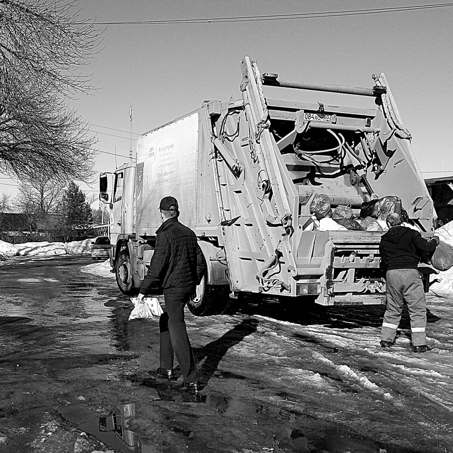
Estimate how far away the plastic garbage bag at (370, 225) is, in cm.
753.9
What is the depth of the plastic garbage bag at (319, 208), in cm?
734.4
